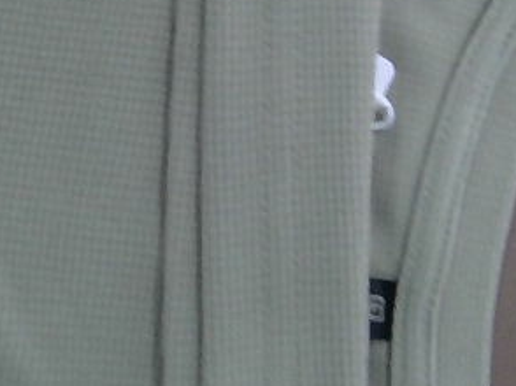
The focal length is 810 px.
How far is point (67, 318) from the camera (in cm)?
18.2
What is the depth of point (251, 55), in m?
0.190
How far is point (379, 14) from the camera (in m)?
0.193
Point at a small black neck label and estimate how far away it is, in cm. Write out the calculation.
Location: (383, 292)
Opposite edges: (382, 281), (382, 339)
Apparent size = 339 - 281 = 58 px
Physical size ≈ 1.4 cm
Depth = focal length * physical size / apparent size = 810 * 1.4 / 58 = 19.6 cm
